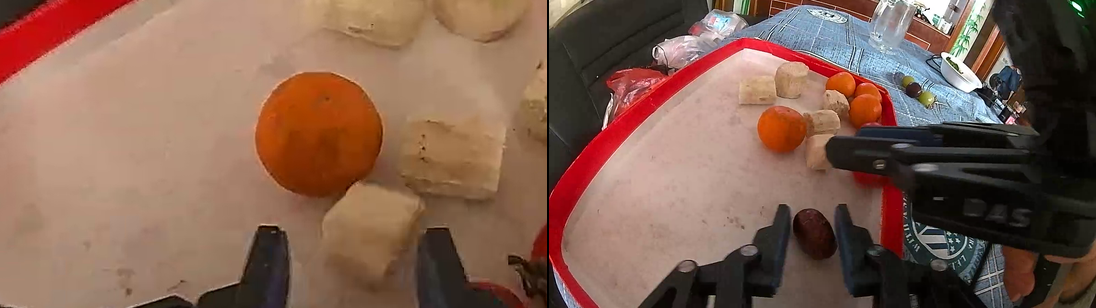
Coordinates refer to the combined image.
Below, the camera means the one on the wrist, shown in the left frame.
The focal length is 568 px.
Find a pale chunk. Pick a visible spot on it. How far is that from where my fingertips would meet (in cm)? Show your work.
Where the fingertips would meet: pixel (351, 253), depth ≈ 12.9 cm
Pale chunk: pixel (371, 231), depth ≈ 14.0 cm
Ahead = object depth - fingertip depth = 14.0 - 12.9 = 1.1 cm
Right of the fingertips ≈ 0.5 cm
Down from the fingertips ≈ -0.3 cm
Total distance = √(ahead² + right² + down²) = √(1.1² + 0.5² + (-0.3)²) = 1.2 cm
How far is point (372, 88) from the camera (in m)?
0.191
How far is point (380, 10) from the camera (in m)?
0.184
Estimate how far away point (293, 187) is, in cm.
15.8
